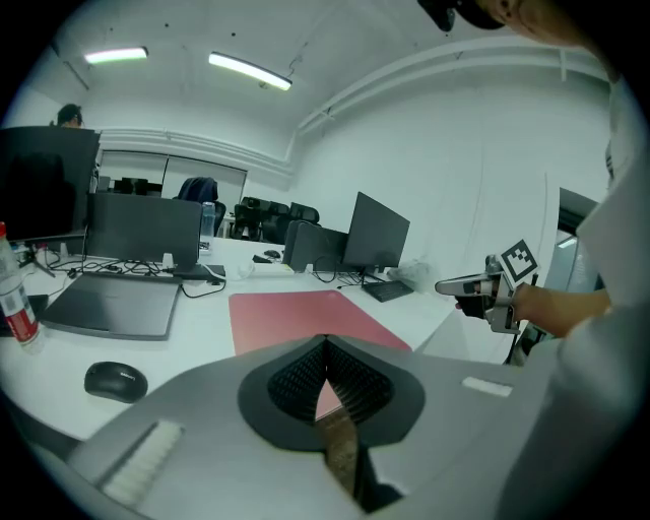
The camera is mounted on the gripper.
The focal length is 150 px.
depth of the mat at [295, 313]
Measure in m.
=> Around 0.434m.
what is distance of the point at [300, 163] to the camera
Measure in m.
=> Around 3.169m.
Please report the distance between the lens and the point at [367, 150]. Measure in m.
=> Around 1.708m.
distance from camera to the point at [286, 303] (m)?
=> Around 0.475m.
Between the point at [240, 315] and the point at [299, 156], how much farther out is the latter (m)?
=> Around 2.758m.
